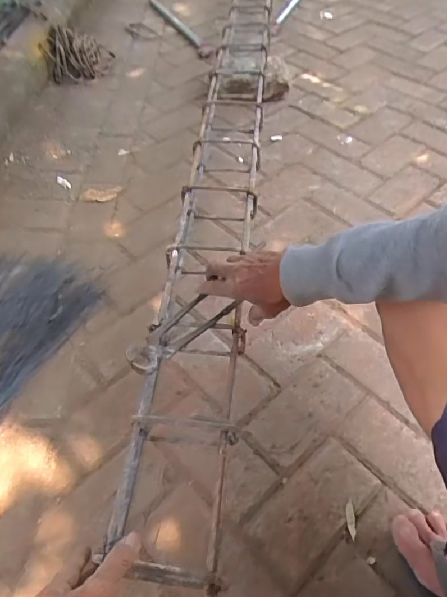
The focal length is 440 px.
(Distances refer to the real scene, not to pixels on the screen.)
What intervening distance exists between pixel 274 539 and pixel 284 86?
3.604 feet

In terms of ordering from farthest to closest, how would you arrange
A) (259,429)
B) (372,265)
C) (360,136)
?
(360,136), (259,429), (372,265)

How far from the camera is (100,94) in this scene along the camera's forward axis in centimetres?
119.2

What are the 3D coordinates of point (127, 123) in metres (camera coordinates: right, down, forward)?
(-0.248, -0.452, 1.131)

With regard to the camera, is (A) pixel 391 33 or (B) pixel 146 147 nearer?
(B) pixel 146 147

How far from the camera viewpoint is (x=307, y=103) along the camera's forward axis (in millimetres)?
1232

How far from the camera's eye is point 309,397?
724 millimetres

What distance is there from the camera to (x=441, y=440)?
45.9 centimetres

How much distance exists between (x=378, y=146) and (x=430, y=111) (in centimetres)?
27.5

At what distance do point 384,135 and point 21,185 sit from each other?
919 millimetres

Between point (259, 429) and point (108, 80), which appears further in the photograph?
point (108, 80)

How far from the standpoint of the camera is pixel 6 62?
110.4cm

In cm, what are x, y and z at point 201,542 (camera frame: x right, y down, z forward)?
(-3.1, 33.6, 60.2)

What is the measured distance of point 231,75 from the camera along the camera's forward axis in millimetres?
1099

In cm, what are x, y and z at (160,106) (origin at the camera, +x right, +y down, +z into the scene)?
(-17.1, -51.9, 118.2)

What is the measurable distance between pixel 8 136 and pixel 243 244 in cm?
60.9

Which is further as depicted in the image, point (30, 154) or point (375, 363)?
point (30, 154)

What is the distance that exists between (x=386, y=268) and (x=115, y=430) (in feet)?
1.579

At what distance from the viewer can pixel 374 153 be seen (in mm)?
1117

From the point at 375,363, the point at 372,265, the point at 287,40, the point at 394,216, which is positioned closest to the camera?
the point at 372,265

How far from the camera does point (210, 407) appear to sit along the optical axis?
2.329 feet

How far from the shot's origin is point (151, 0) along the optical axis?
1468mm

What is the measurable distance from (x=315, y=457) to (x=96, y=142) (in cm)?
88.3
